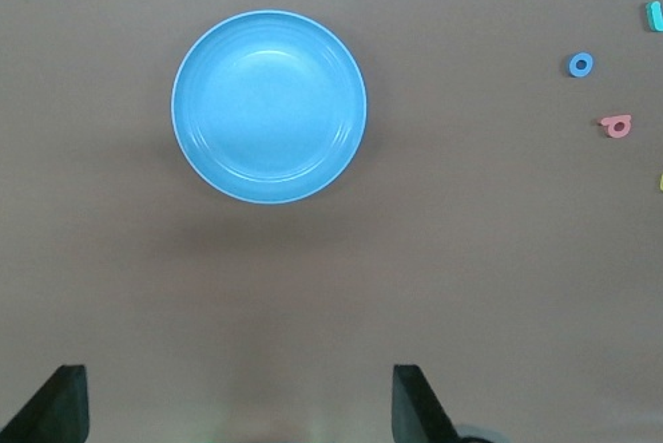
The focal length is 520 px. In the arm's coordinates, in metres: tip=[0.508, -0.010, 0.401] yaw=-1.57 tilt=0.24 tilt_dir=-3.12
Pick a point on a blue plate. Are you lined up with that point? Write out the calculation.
Blue plate: pixel (270, 106)
Going straight down, the gripper lands at: (261, 116)
Offset right in the picture ≈ 0.010 m
Offset up in the picture ≈ 0.010 m
Picture right, in the arm's axes = (cos(yaw), sin(yaw)) = (cos(-1.57), sin(-1.57)) = (0.001, -1.000)
Picture up, in the arm's axes = (-sin(yaw), cos(yaw)) = (1.000, 0.001)
Move = offset right × picture right + offset up × picture up = 0.010 × (0.001, -1.000) + 0.010 × (1.000, 0.001) = (0.010, -0.010) m
Target = tip + move = (0.508, -0.010) + (0.010, -0.010) = (0.518, -0.020) m
Length of the move = √(0.010² + (-0.010)²) = 0.014 m
Lined up (within 0.02 m)? 0.014 < 0.02, so yes
